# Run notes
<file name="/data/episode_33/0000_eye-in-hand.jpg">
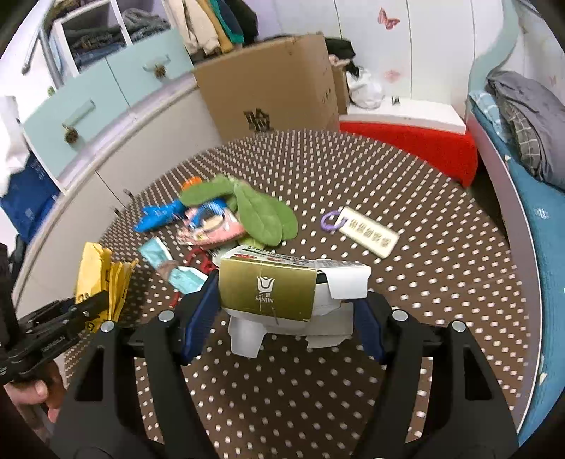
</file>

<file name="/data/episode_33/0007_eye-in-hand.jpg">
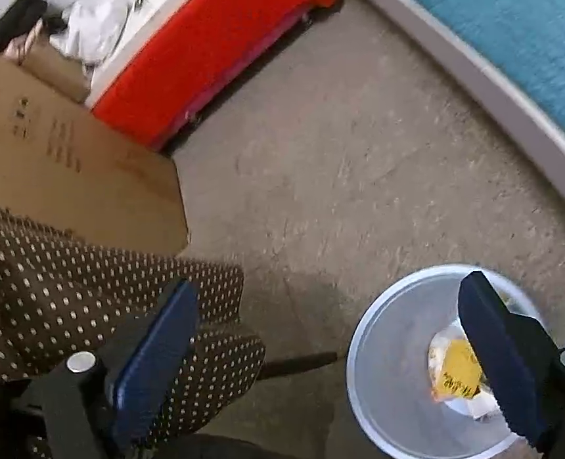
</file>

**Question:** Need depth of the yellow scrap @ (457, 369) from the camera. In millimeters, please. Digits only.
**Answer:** 584

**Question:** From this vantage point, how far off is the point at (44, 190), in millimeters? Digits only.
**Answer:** 846

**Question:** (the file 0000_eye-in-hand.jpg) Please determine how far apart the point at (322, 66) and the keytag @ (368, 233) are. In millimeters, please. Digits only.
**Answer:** 764

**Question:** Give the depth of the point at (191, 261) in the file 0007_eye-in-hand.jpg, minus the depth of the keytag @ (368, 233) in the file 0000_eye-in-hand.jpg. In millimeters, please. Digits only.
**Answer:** 331

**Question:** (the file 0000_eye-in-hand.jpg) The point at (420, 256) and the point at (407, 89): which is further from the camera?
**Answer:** point at (407, 89)

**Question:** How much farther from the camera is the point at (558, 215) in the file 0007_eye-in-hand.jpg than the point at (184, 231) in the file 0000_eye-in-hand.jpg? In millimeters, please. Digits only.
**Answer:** 384

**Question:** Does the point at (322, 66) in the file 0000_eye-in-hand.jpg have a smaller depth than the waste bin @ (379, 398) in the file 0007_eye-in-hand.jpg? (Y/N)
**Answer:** N

